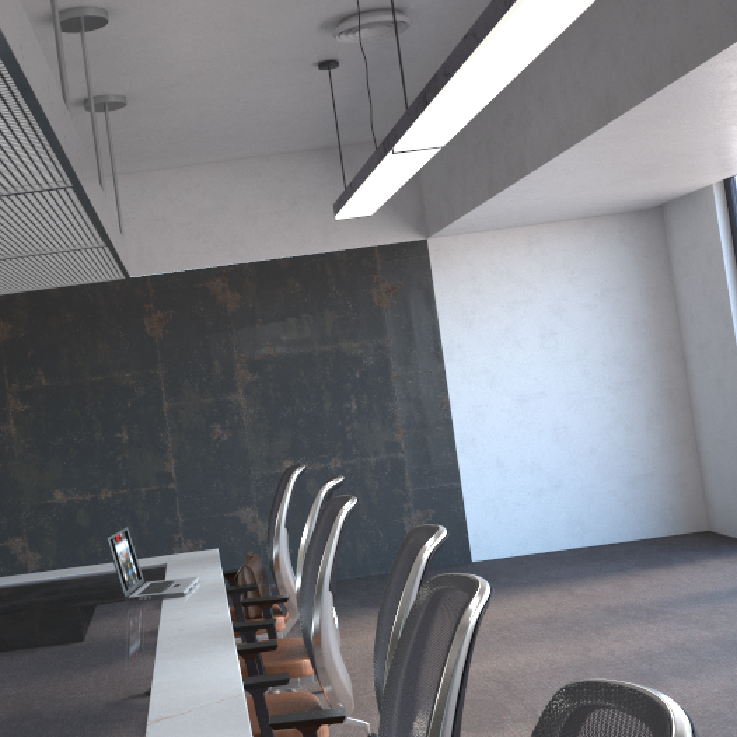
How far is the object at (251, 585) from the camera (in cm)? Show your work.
Endpoints: (247, 553), (259, 618)
Real span: about 33.0 cm
Span in pixels = sqrt((259 - 247)^2 + (618 - 553)^2) = 66 px
Focal length: about 1240 px
Distance from the camera = focal length * real span / span in pixels = 1240 * 33.0 / 66 = 620.0 cm
